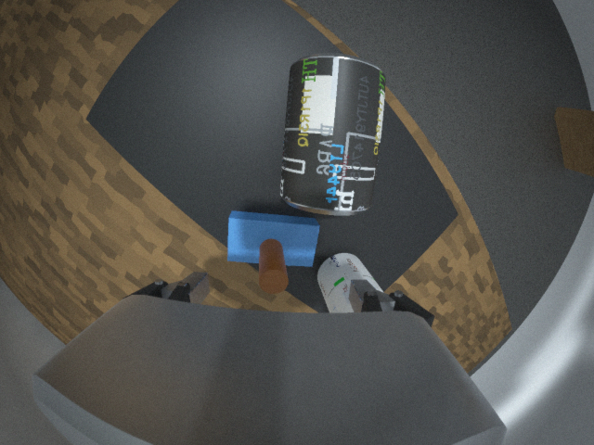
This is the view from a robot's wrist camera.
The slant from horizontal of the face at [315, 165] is 30°.
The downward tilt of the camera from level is 68°.
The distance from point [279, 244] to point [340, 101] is 12.9 cm.
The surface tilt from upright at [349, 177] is 84°.
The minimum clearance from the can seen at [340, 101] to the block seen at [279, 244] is 2.4 cm.
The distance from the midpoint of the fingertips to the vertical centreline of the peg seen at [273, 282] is 1.5 cm.
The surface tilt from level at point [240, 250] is 0°.
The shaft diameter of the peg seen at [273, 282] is 2.1 cm.
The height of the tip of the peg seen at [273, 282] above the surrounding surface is 5.3 cm.
